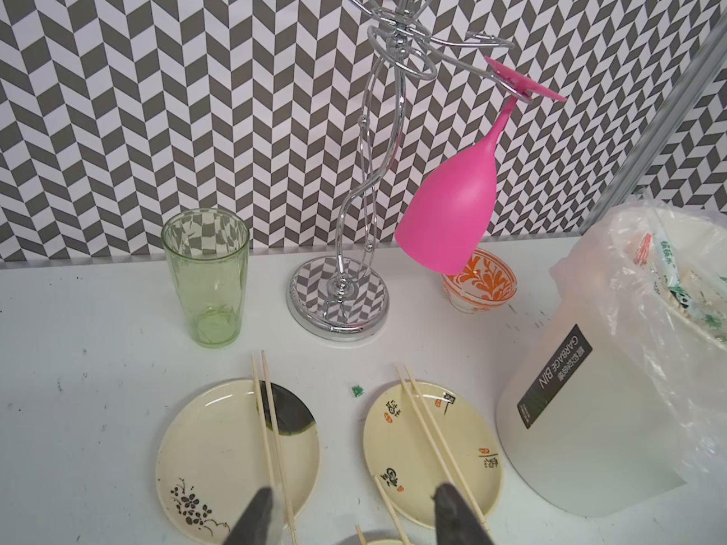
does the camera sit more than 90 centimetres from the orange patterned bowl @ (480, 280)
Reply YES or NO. NO
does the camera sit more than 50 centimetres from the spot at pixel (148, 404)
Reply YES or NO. NO
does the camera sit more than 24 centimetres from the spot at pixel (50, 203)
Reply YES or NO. YES
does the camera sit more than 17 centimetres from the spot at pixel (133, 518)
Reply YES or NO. YES
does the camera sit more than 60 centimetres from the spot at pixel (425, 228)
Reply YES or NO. NO
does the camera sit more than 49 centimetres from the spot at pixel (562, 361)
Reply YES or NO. NO
